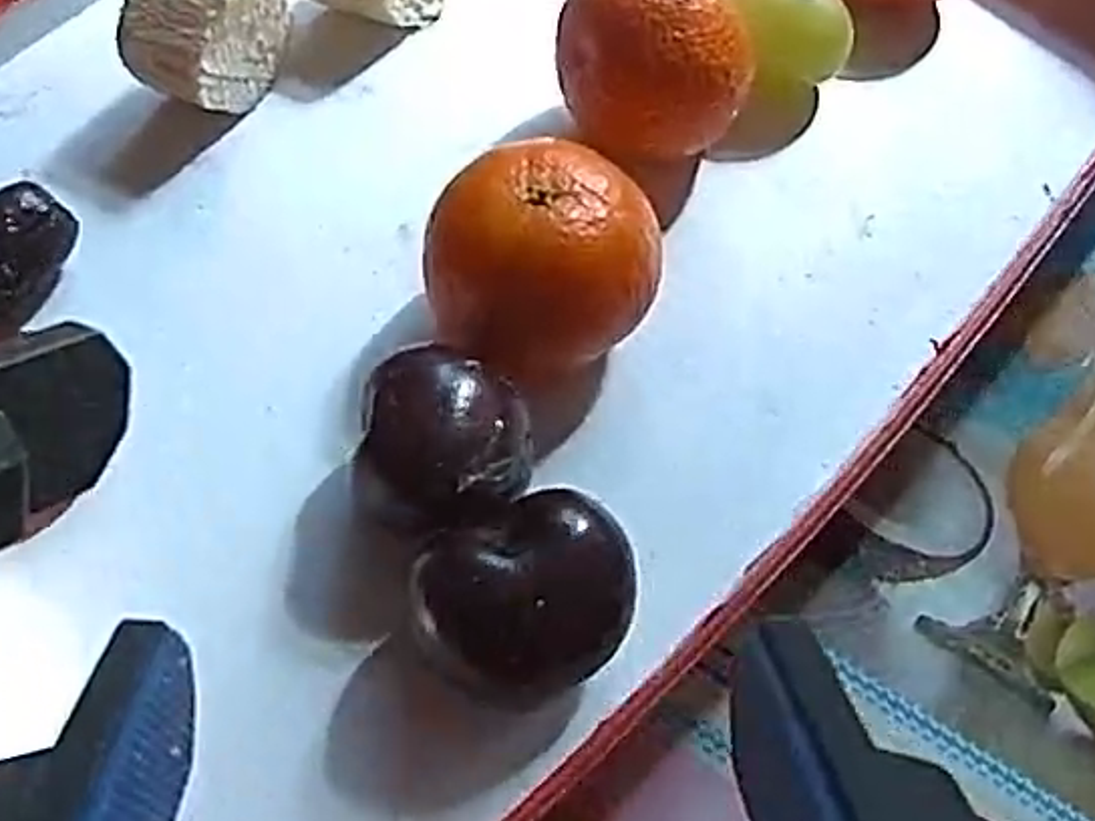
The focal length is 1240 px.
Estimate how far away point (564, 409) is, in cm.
19.9
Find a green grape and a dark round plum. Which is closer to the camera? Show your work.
Green grape: at (798, 27), depth ≈ 22.1 cm
Dark round plum: at (520, 598), depth ≈ 15.7 cm
Comparison: 15.7 < 22.1
Closer: dark round plum
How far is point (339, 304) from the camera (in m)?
0.214
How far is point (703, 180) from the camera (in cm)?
22.4
